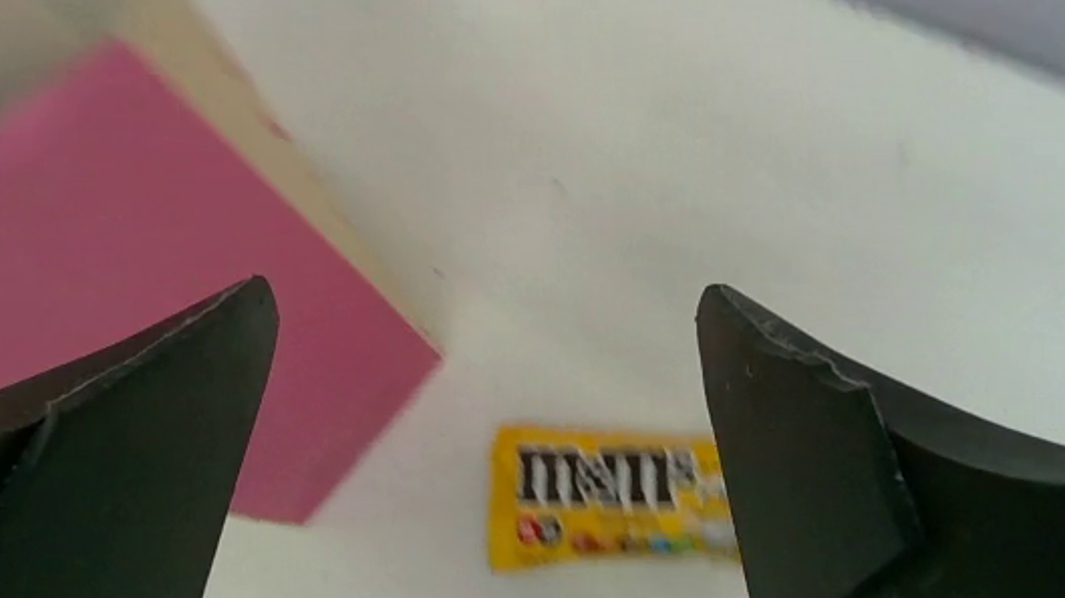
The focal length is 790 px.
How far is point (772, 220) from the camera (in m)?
0.398
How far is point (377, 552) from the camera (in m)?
0.374
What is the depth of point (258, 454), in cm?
31.0
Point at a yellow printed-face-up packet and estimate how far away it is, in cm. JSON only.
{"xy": [578, 494], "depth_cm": 35.2}
